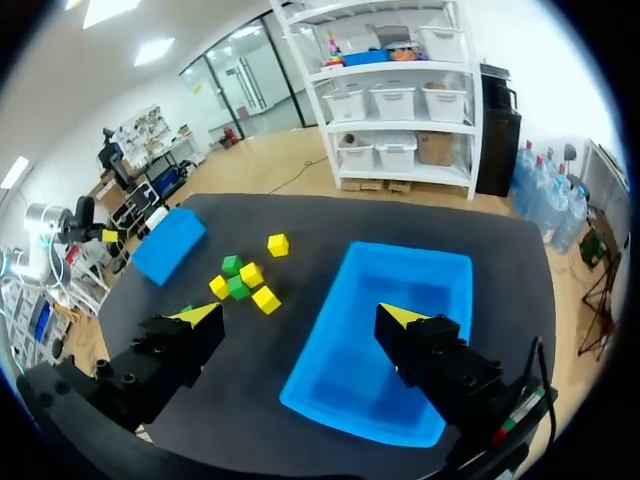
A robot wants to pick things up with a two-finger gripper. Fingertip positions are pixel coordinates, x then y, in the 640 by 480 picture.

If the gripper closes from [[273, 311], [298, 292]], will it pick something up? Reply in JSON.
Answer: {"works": false, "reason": "finger_hits_object"}

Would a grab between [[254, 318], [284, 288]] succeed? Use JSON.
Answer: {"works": true}

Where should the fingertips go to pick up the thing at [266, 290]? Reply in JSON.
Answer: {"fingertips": [[257, 312], [280, 292]]}

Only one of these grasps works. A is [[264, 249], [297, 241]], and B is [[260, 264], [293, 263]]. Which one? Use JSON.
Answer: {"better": "A", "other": "misses"}

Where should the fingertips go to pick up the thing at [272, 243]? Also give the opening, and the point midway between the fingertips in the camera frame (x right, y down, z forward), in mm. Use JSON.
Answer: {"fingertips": [[265, 249], [297, 246]], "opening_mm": 71, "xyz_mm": [-54, 30, 420]}

